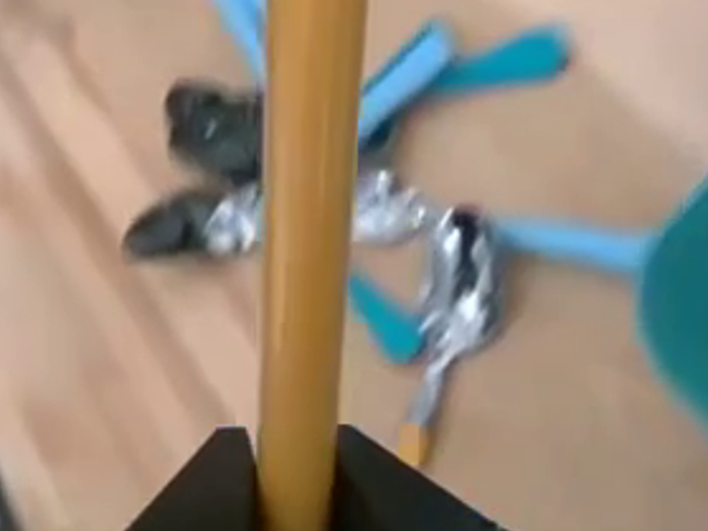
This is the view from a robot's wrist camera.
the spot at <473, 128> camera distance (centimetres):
38.7
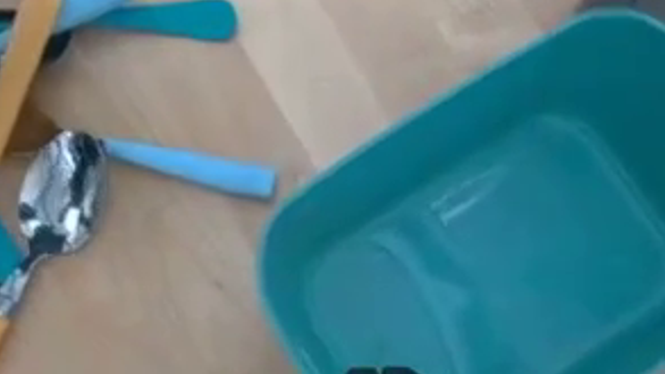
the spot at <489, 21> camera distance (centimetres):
40.2
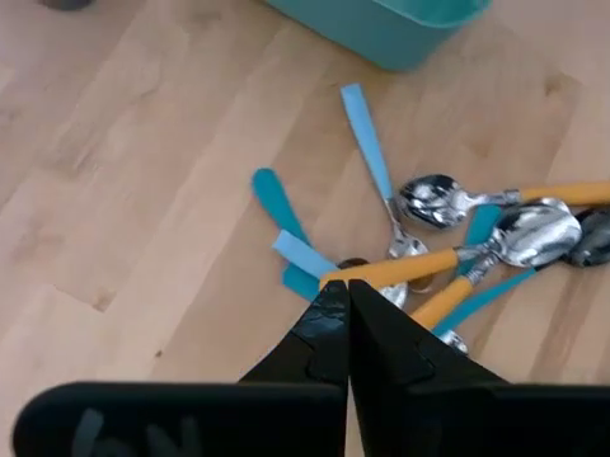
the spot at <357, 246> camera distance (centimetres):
29.3
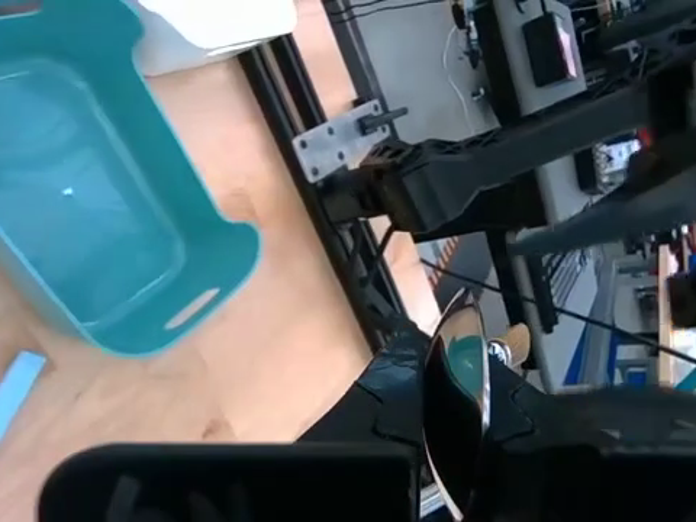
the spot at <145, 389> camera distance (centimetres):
35.8
